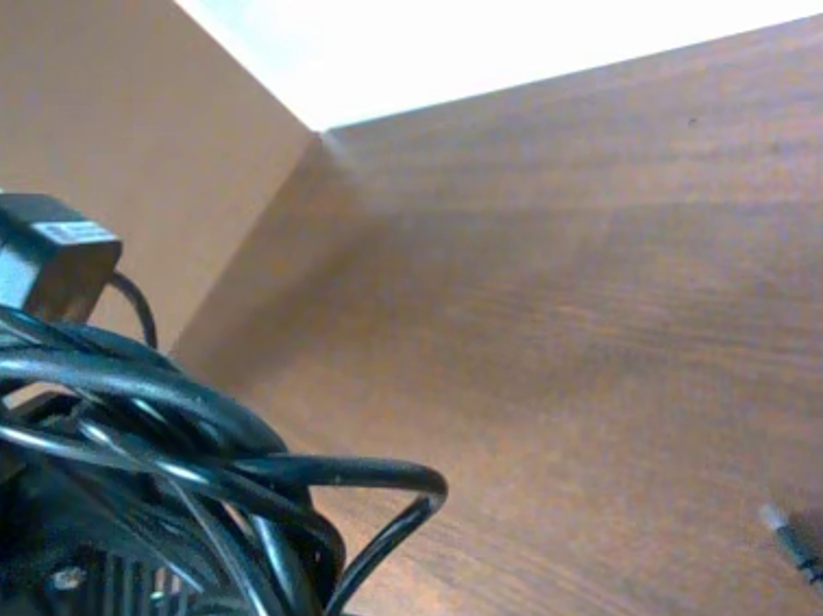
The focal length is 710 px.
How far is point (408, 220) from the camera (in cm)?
68.3
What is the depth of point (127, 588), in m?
0.19
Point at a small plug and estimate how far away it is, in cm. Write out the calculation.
Location: (797, 553)
Edge pixels: (766, 506), (819, 581)
Span in pixels = √((819 − 766)² + (581 − 506)²) = 92 px
True span ≈ 3.7 cm
Distance from the camera = focal length × true span ÷ span in pixels = 710 × 3.7 ÷ 92 = 28.6 cm
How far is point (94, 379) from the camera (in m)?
0.10
